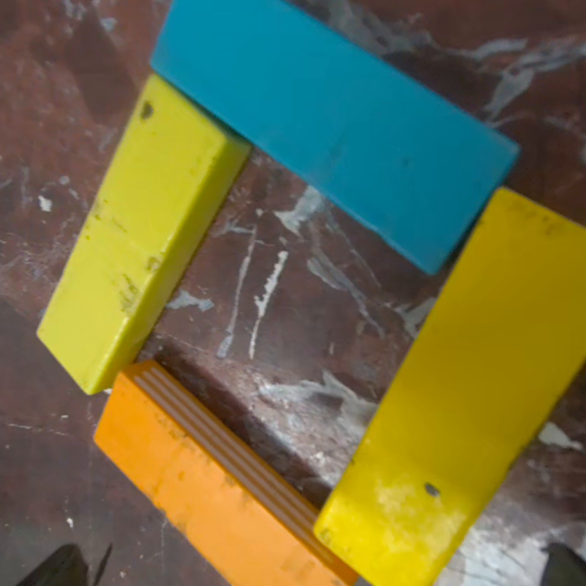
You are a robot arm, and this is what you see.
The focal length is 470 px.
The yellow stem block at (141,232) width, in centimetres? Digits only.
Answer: 3.2
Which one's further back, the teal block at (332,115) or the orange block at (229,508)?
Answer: orange block
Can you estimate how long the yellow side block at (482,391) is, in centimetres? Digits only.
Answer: 9.0
